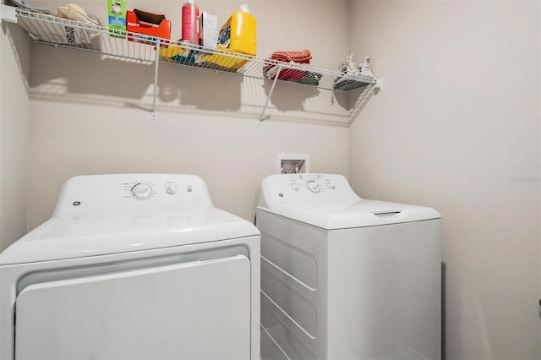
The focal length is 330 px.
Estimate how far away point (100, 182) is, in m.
1.256
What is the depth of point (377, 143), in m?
1.777
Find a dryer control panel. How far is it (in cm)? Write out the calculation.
Location: (131, 193)
Endpoints: (58, 198), (207, 189)
Apparent size = sqrt((207 - 58)^2 + (198 - 189)^2) = 149 px
Real size: about 57.9 cm
Depth = focal length * real size / apparent size = 330 * 57.9 / 149 = 128.2 cm
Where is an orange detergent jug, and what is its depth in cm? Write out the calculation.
Location: (239, 32)
Endpoints: (237, 51), (243, 4)
Apparent size = sqrt((243 - 237)^2 + (51 - 4)^2) = 47 px
Real size: about 20.2 cm
Depth = focal length * real size / apparent size = 330 * 20.2 / 47 = 141.8 cm
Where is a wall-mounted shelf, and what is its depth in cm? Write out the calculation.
Location: (186, 56)
Endpoints: (3, 19), (372, 93)
Apparent size = sqrt((372 - 3)^2 + (93 - 19)^2) = 376 px
Real size: about 162.3 cm
Depth = focal length * real size / apparent size = 330 * 162.3 / 376 = 142.4 cm
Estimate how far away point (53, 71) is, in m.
1.323
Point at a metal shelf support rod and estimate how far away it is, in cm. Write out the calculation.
Location: (155, 78)
Endpoints: (153, 119), (158, 38)
Apparent size = sqrt((158 - 153)^2 + (119 - 38)^2) = 81 px
Real size: about 32.9 cm
Depth = focal length * real size / apparent size = 330 * 32.9 / 81 = 134.0 cm
